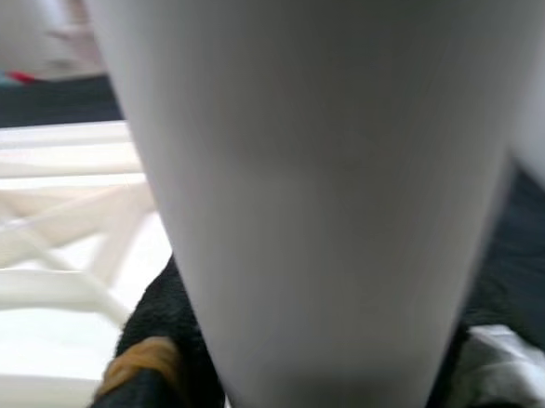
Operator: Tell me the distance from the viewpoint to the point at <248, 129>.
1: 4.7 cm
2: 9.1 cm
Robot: 1
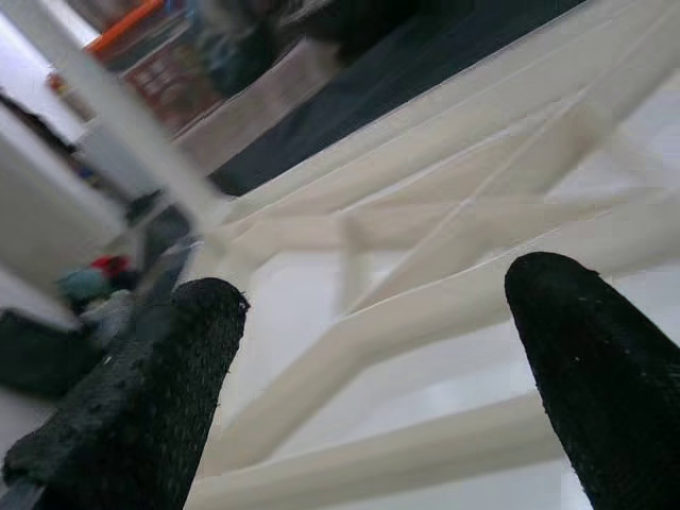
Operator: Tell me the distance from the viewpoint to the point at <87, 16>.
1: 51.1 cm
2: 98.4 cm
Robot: 2
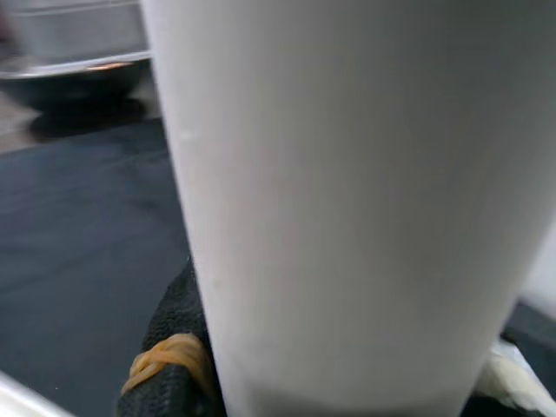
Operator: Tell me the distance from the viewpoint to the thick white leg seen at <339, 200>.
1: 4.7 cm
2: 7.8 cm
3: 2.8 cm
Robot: 1
